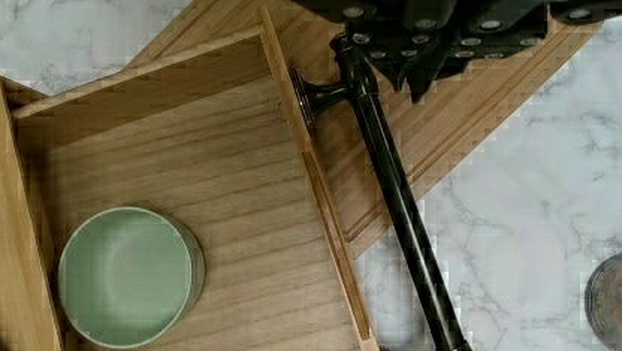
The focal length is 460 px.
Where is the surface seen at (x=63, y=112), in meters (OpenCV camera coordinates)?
(-0.198, -0.050, 0.373)

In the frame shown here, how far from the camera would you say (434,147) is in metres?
0.43

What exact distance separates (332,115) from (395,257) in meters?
0.15

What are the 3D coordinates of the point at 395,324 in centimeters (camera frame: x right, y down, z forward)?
(7.8, 13.8, 42.7)

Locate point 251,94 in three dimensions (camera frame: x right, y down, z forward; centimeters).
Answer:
(-5.5, -7.5, 42.7)

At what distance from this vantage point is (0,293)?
1.101 ft

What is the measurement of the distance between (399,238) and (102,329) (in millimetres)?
253

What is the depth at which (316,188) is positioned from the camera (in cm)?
33.2

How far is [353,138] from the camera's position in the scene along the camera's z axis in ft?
1.41

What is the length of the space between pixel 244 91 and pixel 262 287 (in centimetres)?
17.9

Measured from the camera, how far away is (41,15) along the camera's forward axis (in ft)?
1.67

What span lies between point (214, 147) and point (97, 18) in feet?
0.70

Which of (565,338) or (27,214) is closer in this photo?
(27,214)

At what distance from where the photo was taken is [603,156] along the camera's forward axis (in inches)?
16.59

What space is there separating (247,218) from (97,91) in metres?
0.16

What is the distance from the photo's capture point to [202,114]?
1.411 ft

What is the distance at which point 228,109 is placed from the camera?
0.43m

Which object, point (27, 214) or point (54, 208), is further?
point (54, 208)

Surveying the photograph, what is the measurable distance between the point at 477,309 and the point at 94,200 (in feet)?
1.20

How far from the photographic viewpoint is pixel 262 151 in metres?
0.42

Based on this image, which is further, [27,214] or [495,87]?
[495,87]
